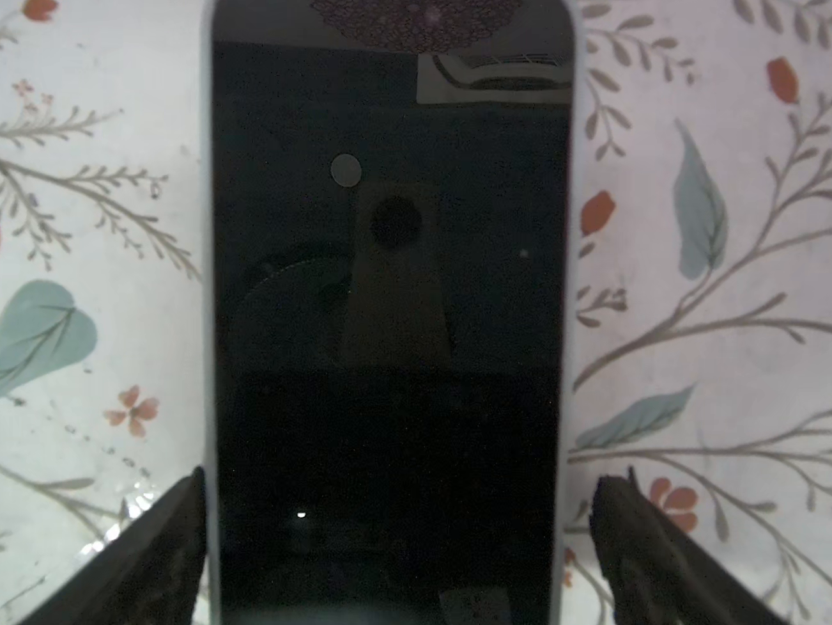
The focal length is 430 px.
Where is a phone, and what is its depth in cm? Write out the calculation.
Location: (390, 154)
Opposite edges: (212, 302), (568, 302)
Size in pixels = 568 - 212 = 356 px
Actual size ~ 7.8 cm
Distance from the camera = focal length * actual size / size in pixels = 430 * 7.8 / 356 = 9.4 cm
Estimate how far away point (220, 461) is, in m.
0.093
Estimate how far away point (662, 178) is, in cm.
10.0
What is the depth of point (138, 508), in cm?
10.1
